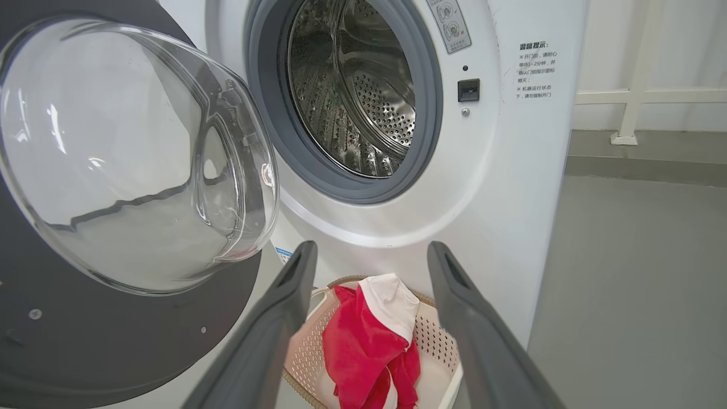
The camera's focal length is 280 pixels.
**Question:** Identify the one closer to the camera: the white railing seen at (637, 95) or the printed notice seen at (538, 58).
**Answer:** the printed notice

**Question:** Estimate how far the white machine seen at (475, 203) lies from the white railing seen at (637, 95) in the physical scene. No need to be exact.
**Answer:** around 947 millimetres

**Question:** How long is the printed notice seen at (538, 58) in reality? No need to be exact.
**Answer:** around 51 millimetres

